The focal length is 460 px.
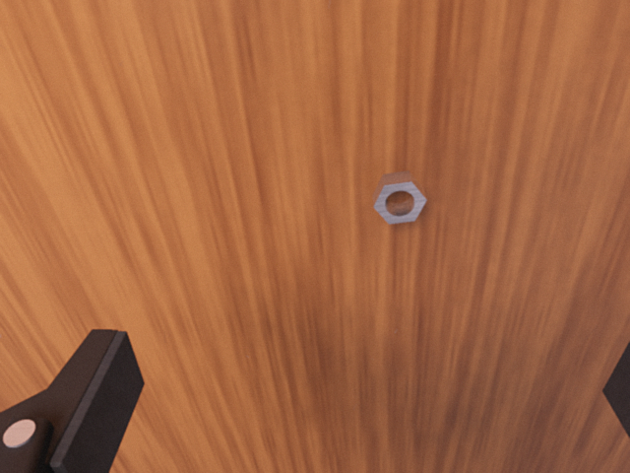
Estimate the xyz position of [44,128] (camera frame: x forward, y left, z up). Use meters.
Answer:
(0.161, 0.095, 0.038)

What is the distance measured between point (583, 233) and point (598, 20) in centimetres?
7.6

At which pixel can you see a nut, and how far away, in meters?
(400, 209), 0.166 meters

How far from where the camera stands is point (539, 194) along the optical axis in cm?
16.3

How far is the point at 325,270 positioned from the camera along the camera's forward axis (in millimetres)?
190

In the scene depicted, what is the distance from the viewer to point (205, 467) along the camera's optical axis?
0.292 metres

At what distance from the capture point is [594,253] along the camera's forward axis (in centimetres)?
17.6

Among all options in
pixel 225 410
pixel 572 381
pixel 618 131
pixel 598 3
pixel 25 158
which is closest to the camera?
pixel 598 3

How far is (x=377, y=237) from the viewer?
0.179 meters

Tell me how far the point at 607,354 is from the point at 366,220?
13.3cm

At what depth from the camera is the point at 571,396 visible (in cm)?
22.7

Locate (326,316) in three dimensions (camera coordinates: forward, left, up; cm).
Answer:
(20.6, -0.5, -3.6)

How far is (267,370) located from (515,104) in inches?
6.47

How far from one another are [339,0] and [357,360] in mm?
157

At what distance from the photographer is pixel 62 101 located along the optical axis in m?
0.154

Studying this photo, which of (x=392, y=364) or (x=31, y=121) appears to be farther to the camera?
(x=392, y=364)

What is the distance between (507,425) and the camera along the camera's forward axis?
24.5 cm

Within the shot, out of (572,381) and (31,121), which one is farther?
(572,381)
